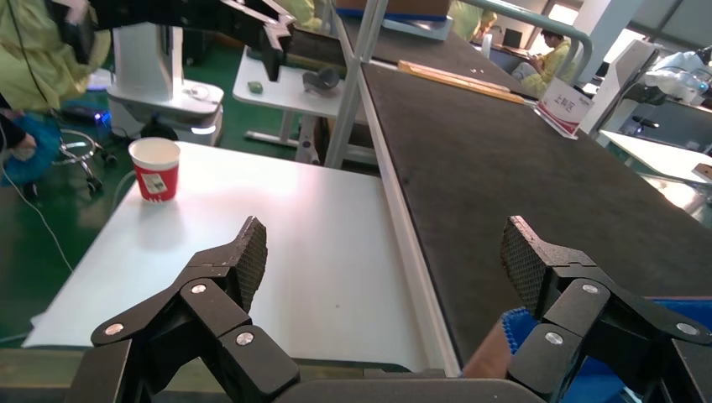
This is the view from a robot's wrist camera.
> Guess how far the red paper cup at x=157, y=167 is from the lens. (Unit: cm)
62.8 centimeters
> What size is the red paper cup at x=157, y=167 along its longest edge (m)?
0.116 meters
